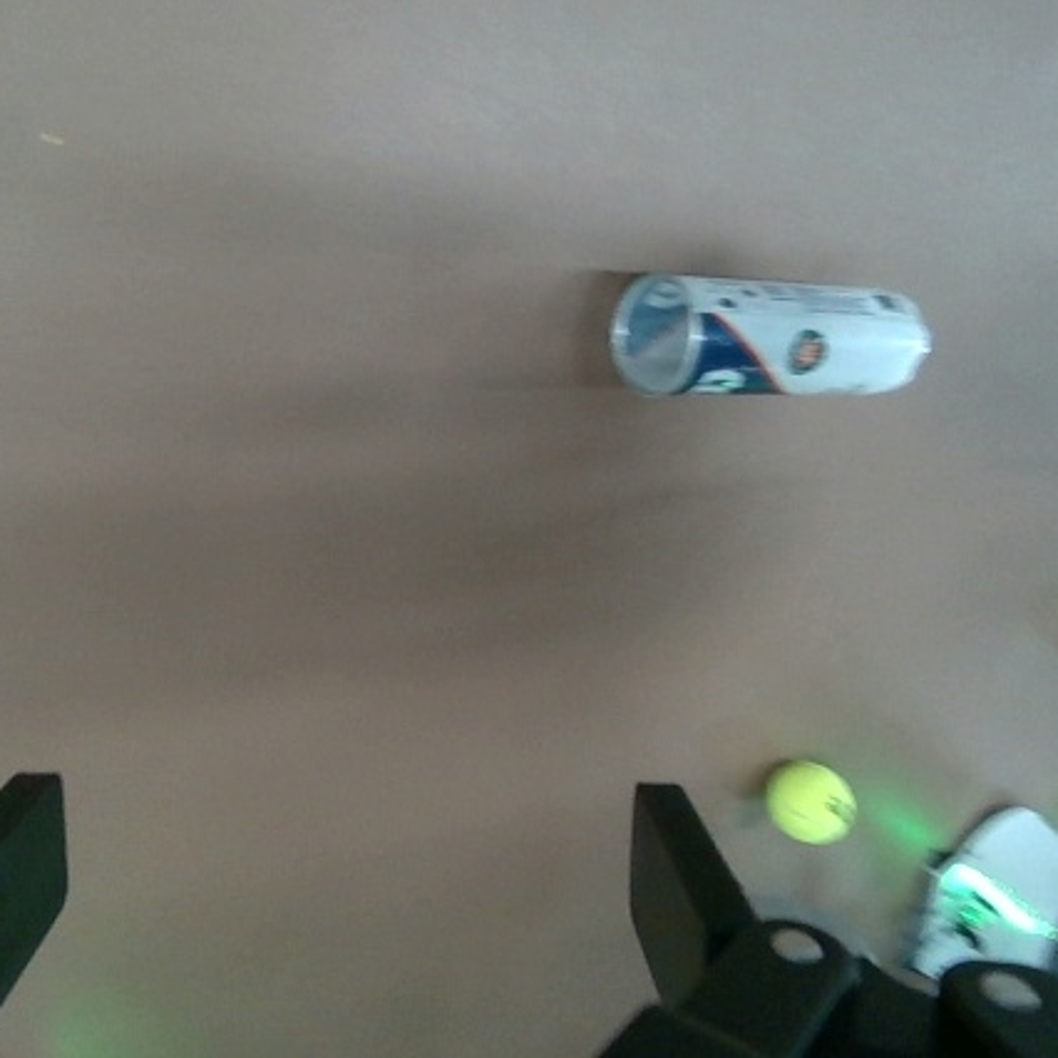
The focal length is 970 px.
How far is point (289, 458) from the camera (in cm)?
56.0
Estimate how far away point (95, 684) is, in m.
0.555
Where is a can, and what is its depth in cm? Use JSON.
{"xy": [696, 336], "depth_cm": 56.1}
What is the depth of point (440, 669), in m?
0.658
